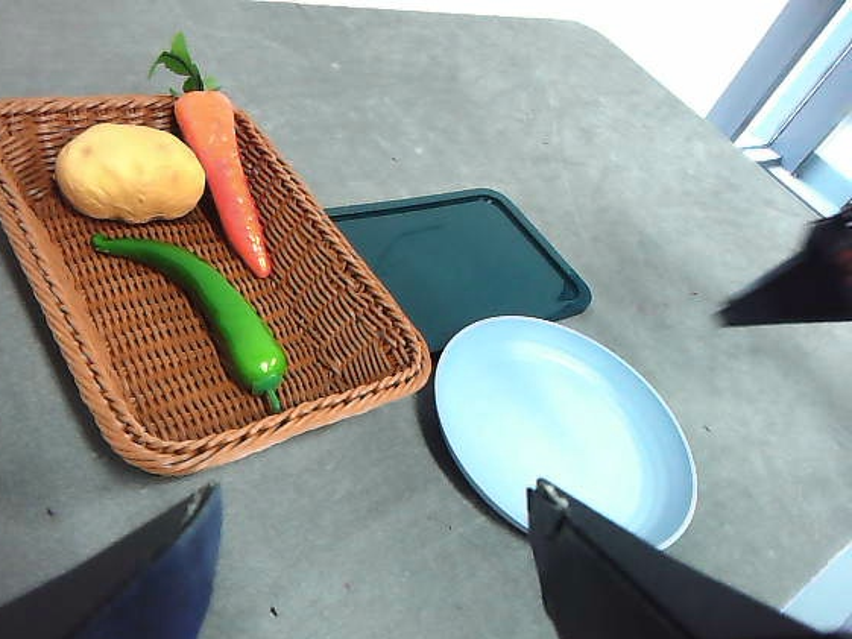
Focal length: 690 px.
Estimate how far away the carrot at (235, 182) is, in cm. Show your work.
Physical span ≈ 16.7 cm
Endpoints: (172, 46), (270, 257)
Apparent span = sqrt((270 - 172)^2 + (257 - 46)^2) = 233 px
Depth = focal length * physical span / apparent span = 690 * 16.7 / 233 = 49.5 cm
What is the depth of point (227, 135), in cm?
48.6
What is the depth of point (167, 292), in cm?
45.4
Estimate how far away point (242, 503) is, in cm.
38.7
